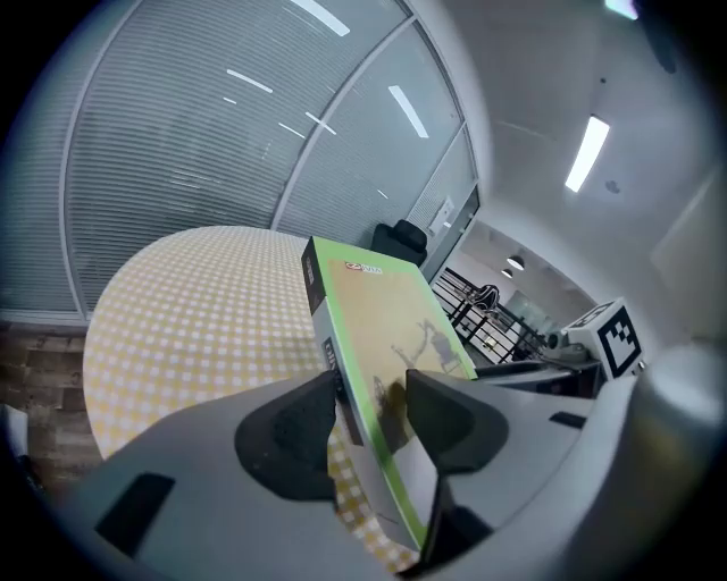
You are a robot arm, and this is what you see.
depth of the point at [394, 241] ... 133 centimeters
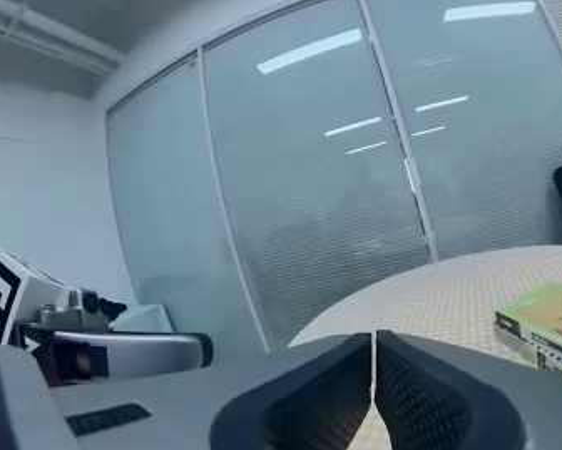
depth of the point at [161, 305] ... 190 centimeters
